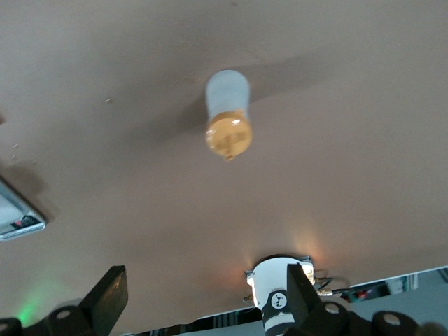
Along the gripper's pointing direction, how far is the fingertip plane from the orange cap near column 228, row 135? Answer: 170 mm.
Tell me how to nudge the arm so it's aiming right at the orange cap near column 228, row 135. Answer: 17 mm to the right, 81 mm up.
